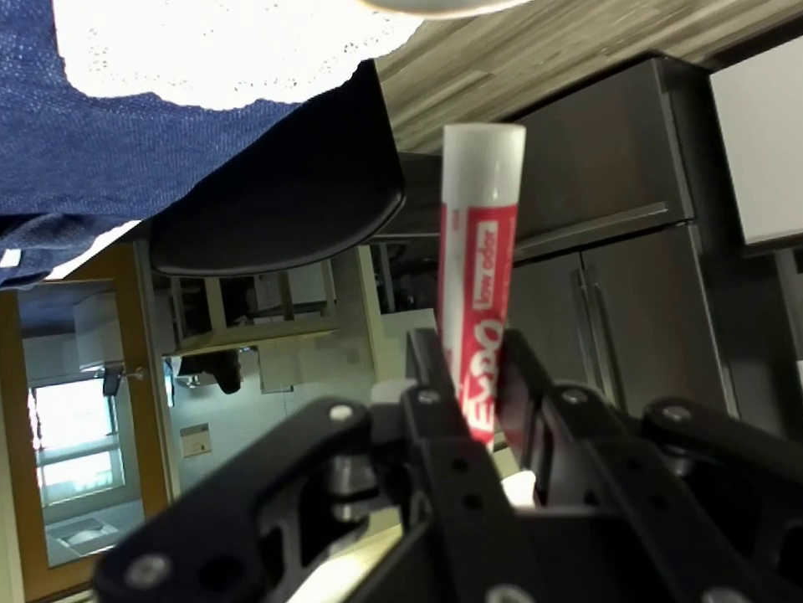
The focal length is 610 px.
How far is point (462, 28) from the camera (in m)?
2.44
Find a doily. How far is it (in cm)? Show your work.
Position in the image: (215, 53)
Edges: (60, 54), (382, 54)
Size in pixels = 382 − 60 = 322 px
Actual size ≈ 23.4 cm
Depth = focal length × actual size / size in pixels = 610 × 23.4 / 322 = 44.3 cm
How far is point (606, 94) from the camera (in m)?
3.15
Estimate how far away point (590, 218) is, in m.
3.29
